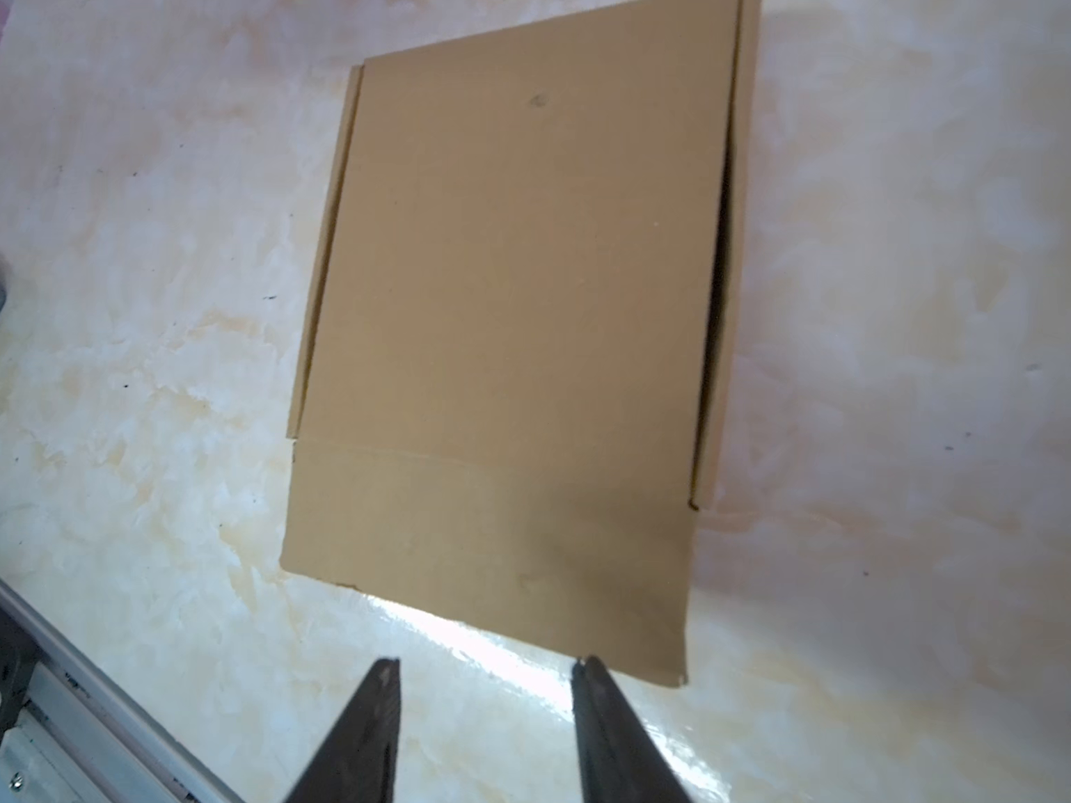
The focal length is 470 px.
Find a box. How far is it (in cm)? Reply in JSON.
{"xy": [513, 324], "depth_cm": 15.8}
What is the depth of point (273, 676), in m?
0.24
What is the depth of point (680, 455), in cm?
13.4
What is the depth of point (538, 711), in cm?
18.8
